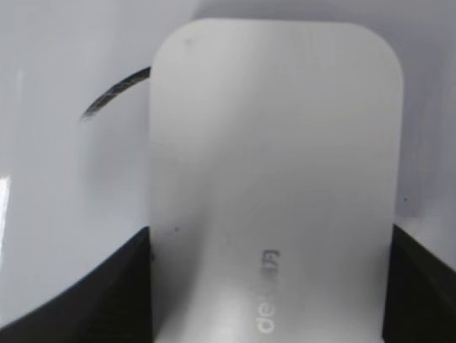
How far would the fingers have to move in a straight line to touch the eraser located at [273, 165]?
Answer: 3.2 cm.
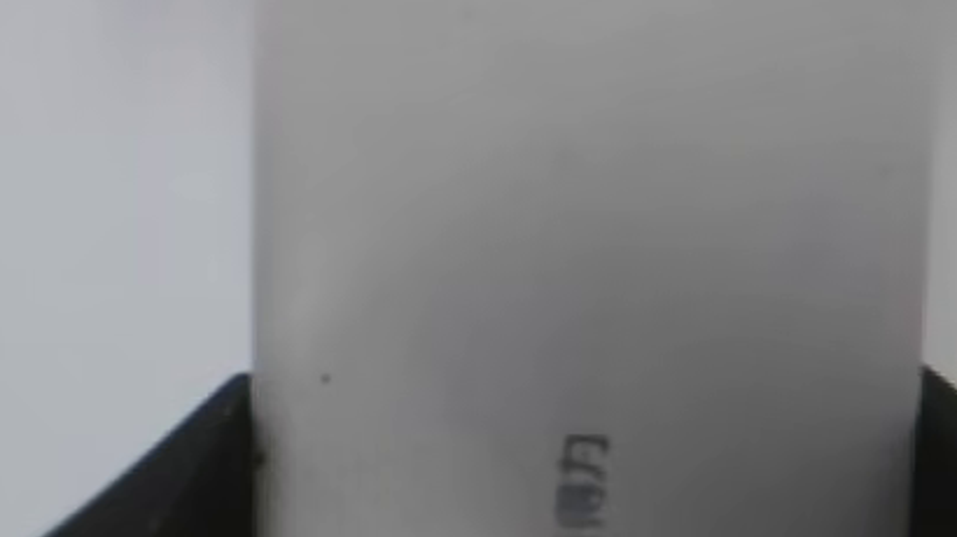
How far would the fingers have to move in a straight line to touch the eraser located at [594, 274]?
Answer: 2.8 cm.
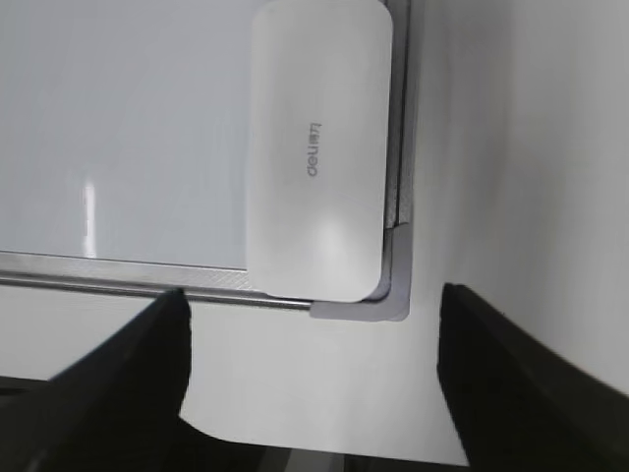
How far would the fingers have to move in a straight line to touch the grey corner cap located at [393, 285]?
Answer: 11.2 cm.
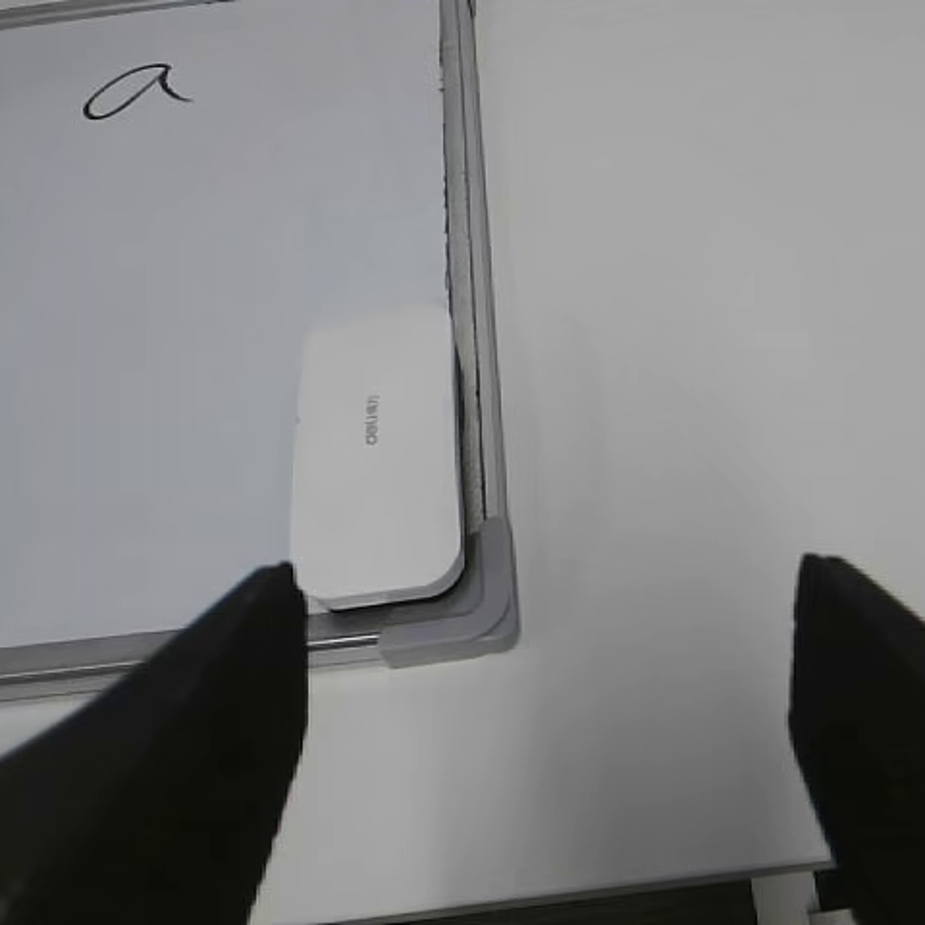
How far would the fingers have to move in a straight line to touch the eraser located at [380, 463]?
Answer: 24.3 cm.
